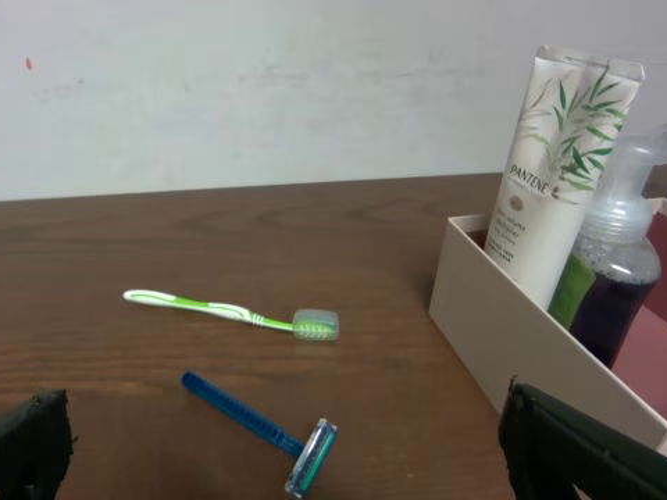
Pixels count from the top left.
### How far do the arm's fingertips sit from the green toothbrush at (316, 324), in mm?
Close to 263mm.

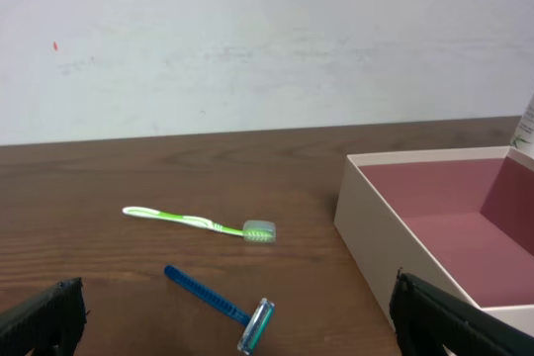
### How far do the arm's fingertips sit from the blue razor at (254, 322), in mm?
Close to 184mm.

